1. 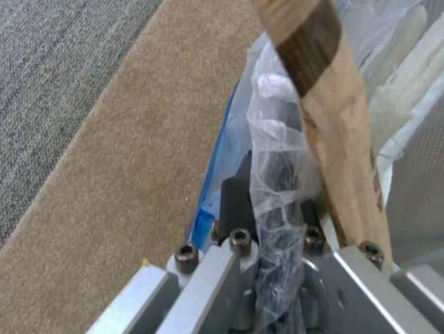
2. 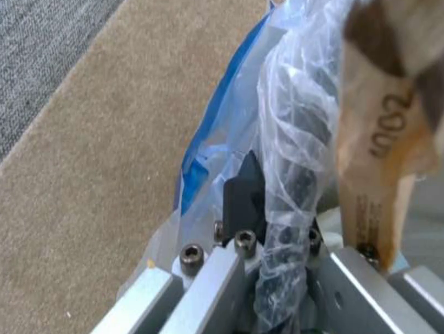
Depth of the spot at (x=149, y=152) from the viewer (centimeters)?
40
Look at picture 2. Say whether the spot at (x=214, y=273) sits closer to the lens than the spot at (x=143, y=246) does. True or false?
True
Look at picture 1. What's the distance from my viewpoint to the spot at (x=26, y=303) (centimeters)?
29
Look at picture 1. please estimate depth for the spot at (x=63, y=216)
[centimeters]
33
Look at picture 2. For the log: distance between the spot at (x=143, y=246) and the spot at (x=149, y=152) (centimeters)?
10
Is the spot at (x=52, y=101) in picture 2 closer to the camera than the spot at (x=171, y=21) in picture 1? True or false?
True
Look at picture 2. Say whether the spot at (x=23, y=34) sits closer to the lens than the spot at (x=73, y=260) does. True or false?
False
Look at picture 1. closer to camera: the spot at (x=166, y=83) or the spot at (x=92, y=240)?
spot at (x=92, y=240)
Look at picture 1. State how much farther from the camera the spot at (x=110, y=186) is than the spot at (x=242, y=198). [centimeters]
23
